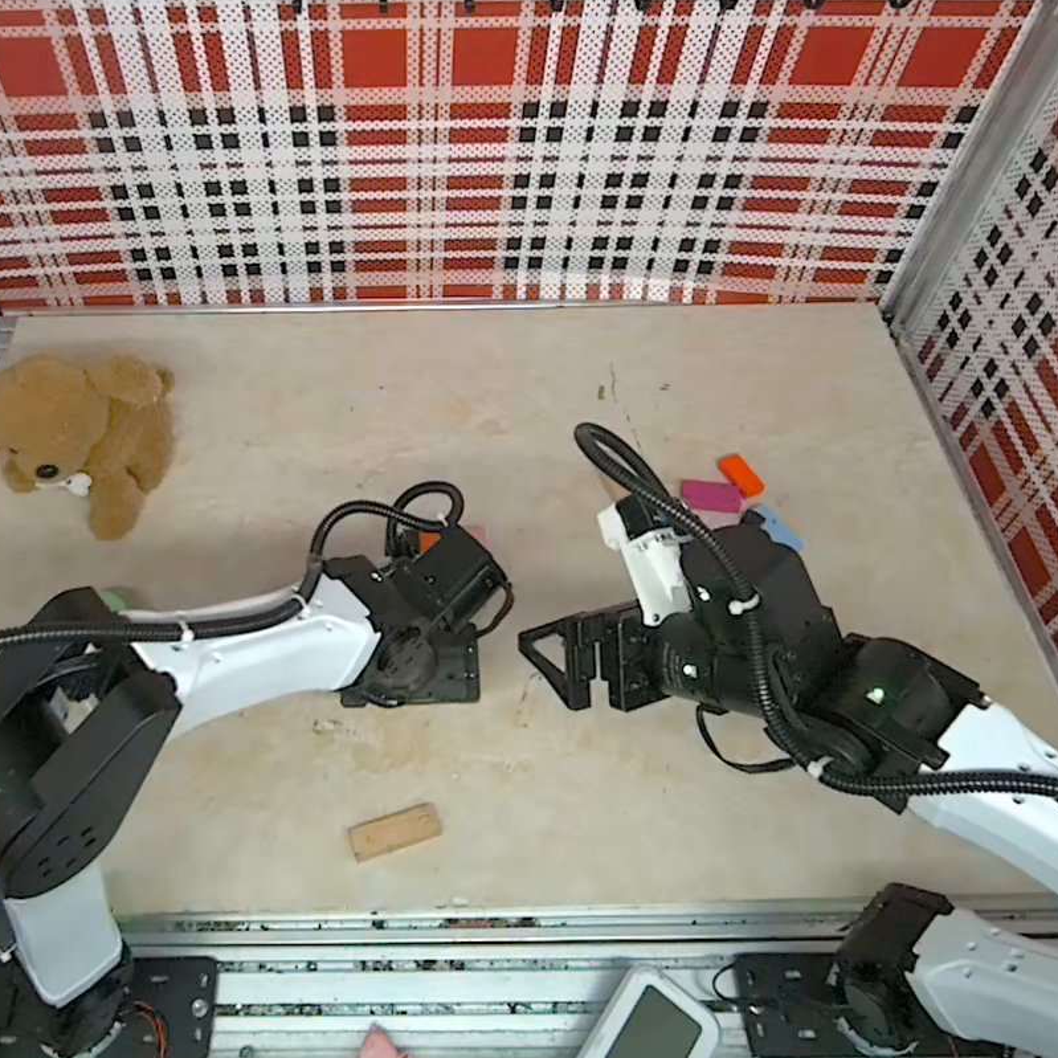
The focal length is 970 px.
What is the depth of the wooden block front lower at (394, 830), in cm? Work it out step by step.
Opposite edges: (347, 844), (441, 817)
Physical span ~ 8.3 cm
Apparent span = sqrt((441 - 347)**2 + (844 - 817)**2) = 98 px
Depth = focal length * physical span / apparent span = 970 * 8.3 / 98 = 82.2 cm
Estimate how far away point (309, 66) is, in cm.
101.5
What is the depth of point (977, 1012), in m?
0.598
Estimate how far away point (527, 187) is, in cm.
115.6
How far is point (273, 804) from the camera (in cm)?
85.5
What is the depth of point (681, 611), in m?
0.700
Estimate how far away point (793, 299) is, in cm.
125.3
